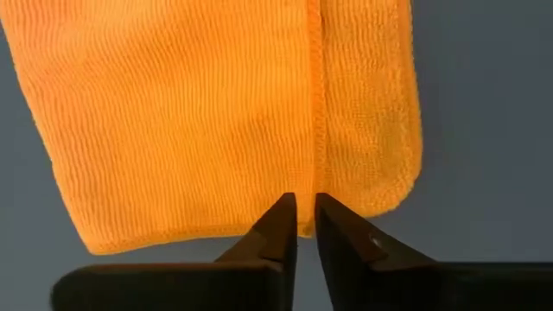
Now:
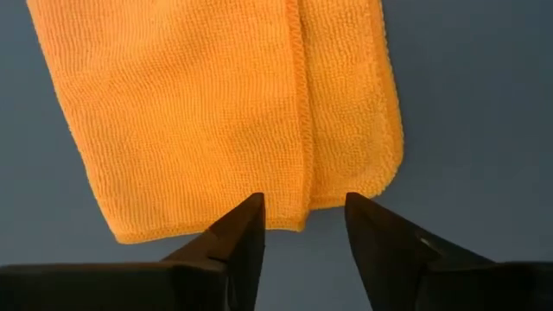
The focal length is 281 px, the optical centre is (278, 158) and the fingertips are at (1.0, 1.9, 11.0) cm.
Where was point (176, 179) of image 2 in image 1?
[166, 178]
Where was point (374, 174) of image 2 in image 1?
[389, 187]
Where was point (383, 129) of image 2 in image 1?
[402, 140]
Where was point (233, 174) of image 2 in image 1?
[232, 174]
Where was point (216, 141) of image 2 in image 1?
[215, 136]
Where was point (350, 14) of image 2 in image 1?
[376, 14]
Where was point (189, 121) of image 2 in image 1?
[184, 112]
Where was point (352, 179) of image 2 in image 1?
[365, 191]
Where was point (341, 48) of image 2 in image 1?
[363, 51]
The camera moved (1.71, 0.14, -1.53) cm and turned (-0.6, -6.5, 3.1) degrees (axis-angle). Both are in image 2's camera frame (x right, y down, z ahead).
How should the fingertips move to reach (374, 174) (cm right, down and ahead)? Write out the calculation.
Match in image 1: (389, 187)
Lens distortion: small
Without the rotation = (389, 187) rotated by (0.6, 6.5, -3.1) degrees = (429, 178)
Parallax in x = 429 - 374 = 55 px
Pixels from centre = 429 - 278 = 151 px
Depth = (focal length * move right - pixels from centre * move ahead) / parallax = (281 * 1.71 - 151 * (-1.53)) / 55 = (480.51 - (-231.03)) / 55 = 711.54 / 55 = 12.9 cm
Right of the camera = (x - centre x) * depth / focal length = (374 - 278) * 12.9 / 281 = 4.4 cm
Down from the camera = (y - centre y) * depth / focal length = (174 - 158) * 12.9 / 281 = 0.7 cm
Offset = (right, down, depth) - fingertips = (4.4, 0.7, 12.9) - (1.0, 1.9, 11.0) = (3.4, -1.2, 1.9) cm
Would closing now pinch that exact spot? no
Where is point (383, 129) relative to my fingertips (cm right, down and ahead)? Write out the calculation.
Match in image 1: (402, 140)
Lens distortion: small
Without the rotation = (402, 140) rotated by (0.6, 6.5, -3.1) degrees = (441, 128)
Parallax in x = 441 - 383 = 58 px
Pixels from centre = 441 - 278 = 163 px
Depth = (focal length * move right - pixels from centre * move ahead) / parallax = (281 * 1.71 - 163 * (-1.53)) / 58 = (480.51 - (-249.39)) / 58 = 729.9 / 58 = 12.6 cm
Right of the camera = (x - centre x) * depth / focal length = (383 - 278) * 12.6 / 281 = 4.7 cm
Down from the camera = (y - centre y) * depth / focal length = (129 - 158) * 12.6 / 281 = -1.3 cm
Offset = (right, down, depth) - fingertips = (4.7, -1.3, 12.6) - (1.0, 1.9, 11.0) = (3.7, -3.2, 1.6) cm
Would closing now pinch that exact spot? no
